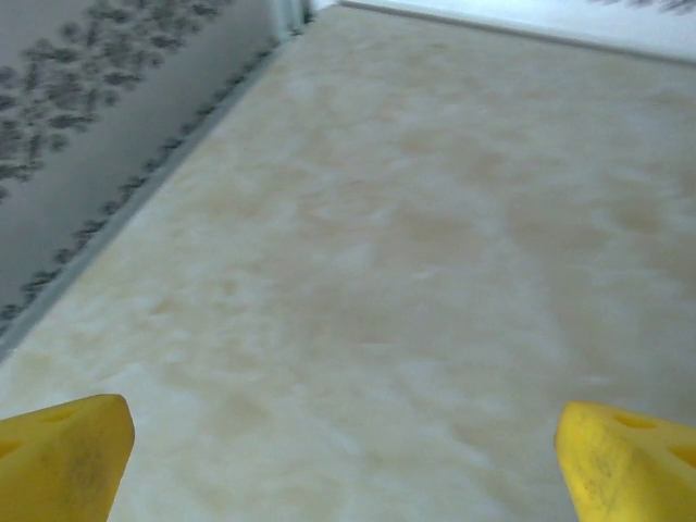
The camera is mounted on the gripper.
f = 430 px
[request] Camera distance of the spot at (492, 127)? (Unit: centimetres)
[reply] Approx. 36.8 centimetres
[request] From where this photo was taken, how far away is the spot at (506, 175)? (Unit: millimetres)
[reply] Approx. 337 millimetres
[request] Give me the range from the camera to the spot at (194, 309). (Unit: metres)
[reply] Approx. 0.292 metres
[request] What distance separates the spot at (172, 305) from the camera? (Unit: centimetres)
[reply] Approx. 29.5 centimetres
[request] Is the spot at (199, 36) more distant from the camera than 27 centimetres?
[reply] Yes
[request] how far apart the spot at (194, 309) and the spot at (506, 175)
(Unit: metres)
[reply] Approx. 0.256 metres
